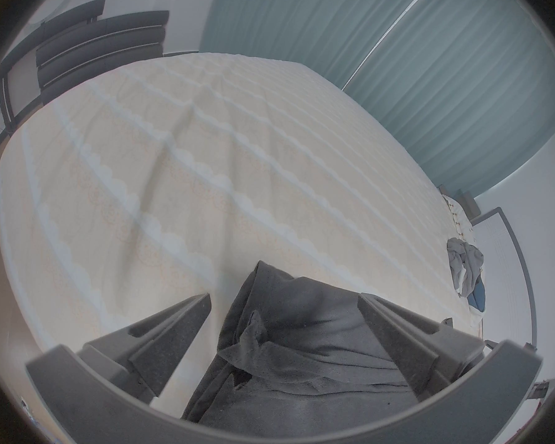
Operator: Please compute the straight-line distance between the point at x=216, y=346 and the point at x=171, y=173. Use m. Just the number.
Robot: 0.163
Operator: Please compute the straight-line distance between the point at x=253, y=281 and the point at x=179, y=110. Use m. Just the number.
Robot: 0.251
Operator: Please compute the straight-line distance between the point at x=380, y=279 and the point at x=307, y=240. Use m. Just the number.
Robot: 0.136
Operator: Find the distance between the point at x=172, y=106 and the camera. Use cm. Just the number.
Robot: 18.2
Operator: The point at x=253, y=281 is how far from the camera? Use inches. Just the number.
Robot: 5.3
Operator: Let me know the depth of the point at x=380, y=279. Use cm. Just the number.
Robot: 20.4
